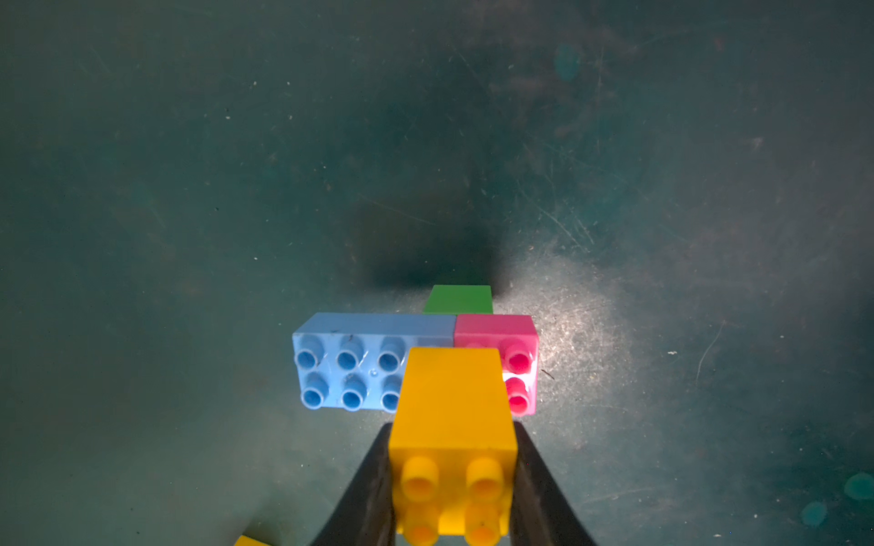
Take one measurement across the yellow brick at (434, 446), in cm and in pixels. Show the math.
Actual span ≈ 3.1 cm
Opposite edges: (388, 446), (516, 446)
Span in the image = 516 - 388 = 128 px
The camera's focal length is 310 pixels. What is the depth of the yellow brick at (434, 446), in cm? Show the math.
Distance from the camera = focal length × actual span / span in the image = 310 × 3.1 / 128 = 7.5 cm
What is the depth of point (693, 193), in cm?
15.1
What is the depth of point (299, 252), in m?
0.179
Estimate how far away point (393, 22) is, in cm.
15.0
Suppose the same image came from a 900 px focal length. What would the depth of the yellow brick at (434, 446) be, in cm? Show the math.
Distance from the camera = focal length × actual span / span in the image = 900 × 3.1 / 128 = 21.8 cm
